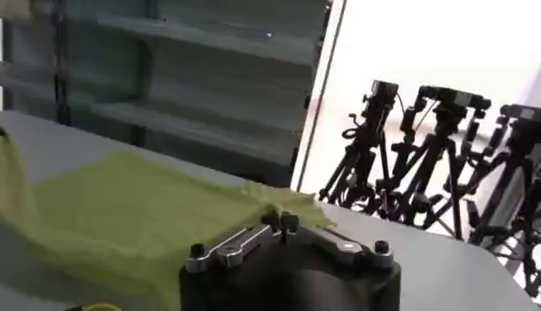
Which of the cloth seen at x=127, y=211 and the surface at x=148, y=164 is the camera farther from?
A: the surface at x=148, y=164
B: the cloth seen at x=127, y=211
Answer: A
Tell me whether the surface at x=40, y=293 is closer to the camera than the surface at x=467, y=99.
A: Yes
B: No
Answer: A
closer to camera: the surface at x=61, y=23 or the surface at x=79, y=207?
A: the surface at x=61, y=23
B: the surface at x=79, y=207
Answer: B
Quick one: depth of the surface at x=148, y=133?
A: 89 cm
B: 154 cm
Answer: B
